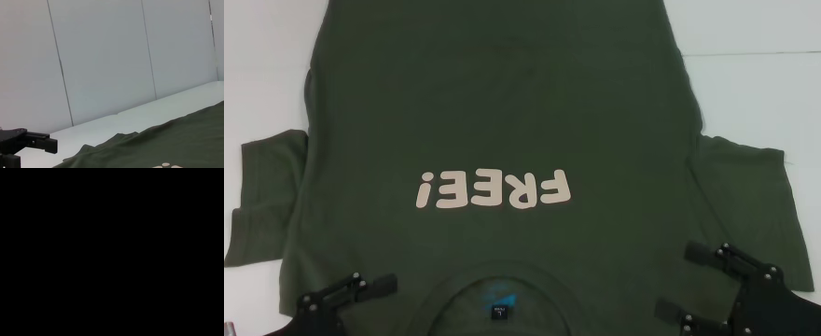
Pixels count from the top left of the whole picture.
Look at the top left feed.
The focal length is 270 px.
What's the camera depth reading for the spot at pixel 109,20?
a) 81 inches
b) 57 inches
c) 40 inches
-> c
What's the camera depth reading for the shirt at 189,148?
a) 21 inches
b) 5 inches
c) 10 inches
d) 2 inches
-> a
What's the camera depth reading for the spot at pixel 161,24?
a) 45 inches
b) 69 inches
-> a
